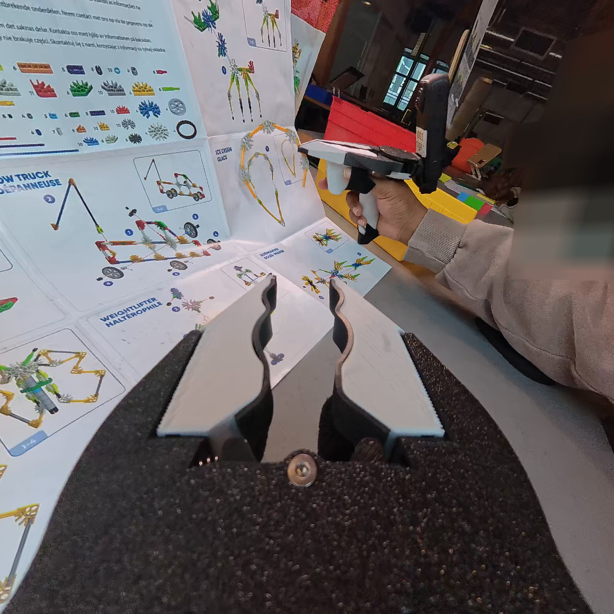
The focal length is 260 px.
> Please identify which of the spot at pixel (85, 144) and the spot at pixel (548, 330) is nearest the camera.
the spot at pixel (85, 144)
> camera to the spot at pixel (60, 261) distance pls
In centimeters, please.
around 22.2 cm
> the spot at pixel (405, 1) further than 700 cm from cam
True or false?
false
> How far into the scene is the spot at pixel (173, 337), counting from the camera, in centimeters?
around 21.4 cm
> Distance between the spot at pixel (60, 261) and the spot at pixel (85, 144) please
In centimeters, please.
around 10.1 cm
> In this picture, how far from the camera is the spot at pixel (61, 285), in centimeters?
around 21.2 cm
> Depth estimate for the spot at pixel (141, 319), please. In centimeters, please.
around 21.5 cm
> dist the spot at pixel (141, 319) to the spot at pixel (548, 330), in centimeters?
around 43.8 cm
